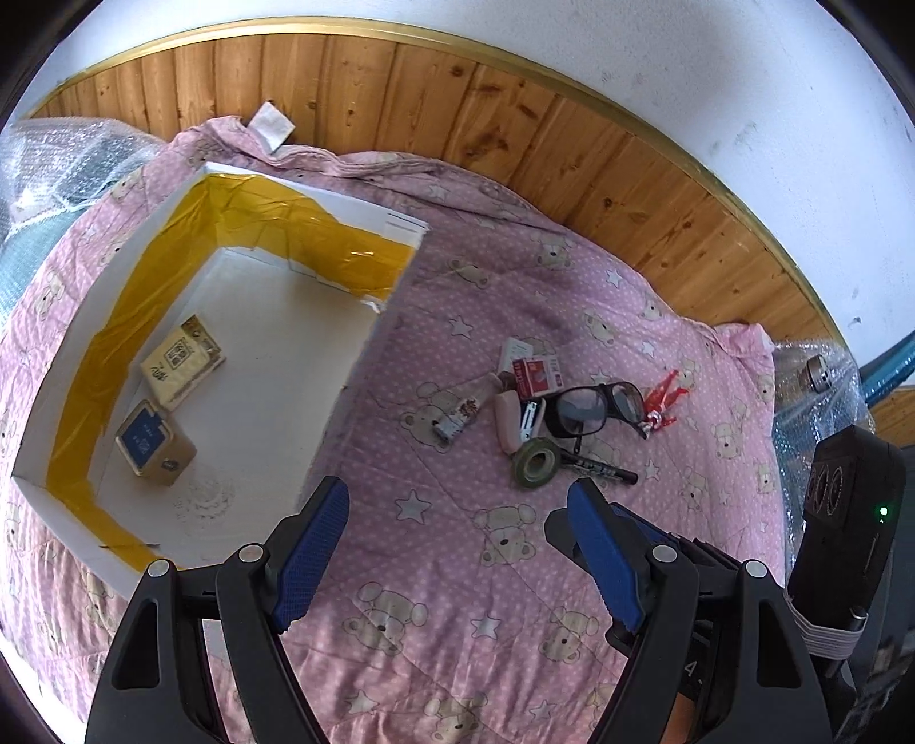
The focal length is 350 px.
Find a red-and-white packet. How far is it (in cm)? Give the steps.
Location: (535, 372)
Endpoints: (532, 356), (543, 396)
Span in the image = √((543 - 532)² + (396 - 356)²) = 41 px
Physical span ≈ 3.9 cm
Distance = focal length × physical span / span in the image = 350 × 3.9 / 41 = 33.3 cm
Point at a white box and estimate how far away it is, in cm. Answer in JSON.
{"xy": [395, 226], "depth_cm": 24.8}
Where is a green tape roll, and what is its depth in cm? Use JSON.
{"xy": [536, 462], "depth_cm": 31.6}
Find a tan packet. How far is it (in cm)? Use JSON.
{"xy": [182, 361], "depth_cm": 23.5}
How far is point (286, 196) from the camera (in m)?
0.234
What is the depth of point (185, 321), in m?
0.263
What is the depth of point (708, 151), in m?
0.268
